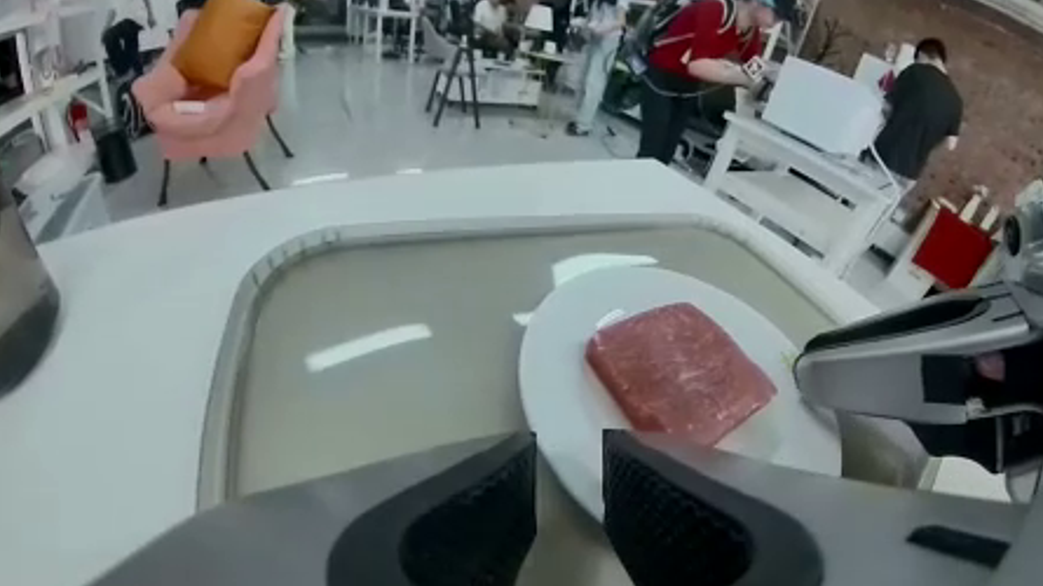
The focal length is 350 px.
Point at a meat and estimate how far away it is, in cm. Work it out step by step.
Position in the image: (676, 373)
Edges: (632, 316), (725, 434)
Size in pixels = sqrt((725 - 632)^2 + (434 - 316)^2) = 150 px
True size ≈ 5.8 cm
Distance from the camera = focal length * true size / size in pixels = 350 * 5.8 / 150 = 13.5 cm
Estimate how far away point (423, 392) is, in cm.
12.8
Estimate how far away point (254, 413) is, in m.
0.097
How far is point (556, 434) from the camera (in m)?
0.117
